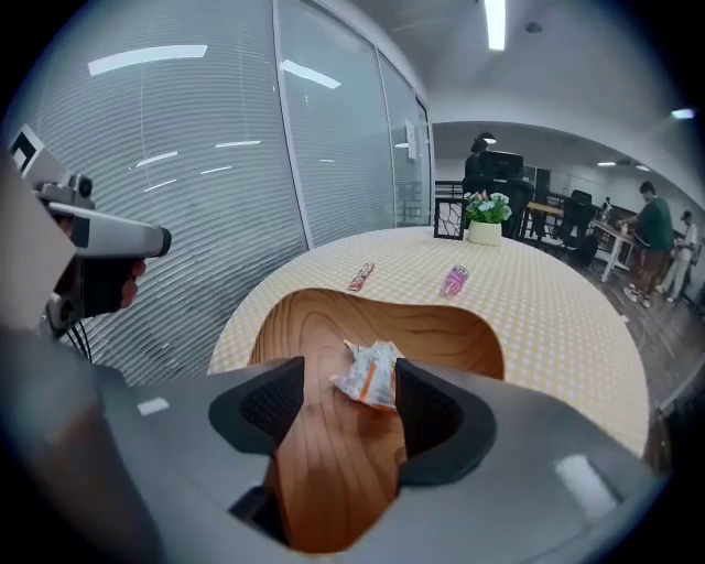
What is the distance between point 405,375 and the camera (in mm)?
78

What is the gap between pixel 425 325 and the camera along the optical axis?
182 millimetres

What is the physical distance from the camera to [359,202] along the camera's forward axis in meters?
1.062

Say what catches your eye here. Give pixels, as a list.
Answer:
- packet [371, 372]

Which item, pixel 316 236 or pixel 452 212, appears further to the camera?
pixel 316 236

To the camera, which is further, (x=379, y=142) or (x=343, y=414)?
(x=379, y=142)

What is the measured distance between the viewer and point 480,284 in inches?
12.38

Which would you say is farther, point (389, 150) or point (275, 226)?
point (389, 150)

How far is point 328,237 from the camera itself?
90.3 centimetres

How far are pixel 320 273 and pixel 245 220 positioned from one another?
1.258ft

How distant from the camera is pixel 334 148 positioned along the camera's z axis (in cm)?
77.7

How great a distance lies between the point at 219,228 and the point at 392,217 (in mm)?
1419

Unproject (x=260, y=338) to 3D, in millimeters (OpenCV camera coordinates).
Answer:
(-104, 69, 171)

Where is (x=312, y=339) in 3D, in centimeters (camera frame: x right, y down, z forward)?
(-5.1, 8.0, 20.7)

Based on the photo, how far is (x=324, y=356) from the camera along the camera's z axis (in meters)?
0.201

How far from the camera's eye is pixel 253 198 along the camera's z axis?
0.552 metres

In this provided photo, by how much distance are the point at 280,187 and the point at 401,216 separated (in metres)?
1.408

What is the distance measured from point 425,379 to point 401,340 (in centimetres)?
13.7
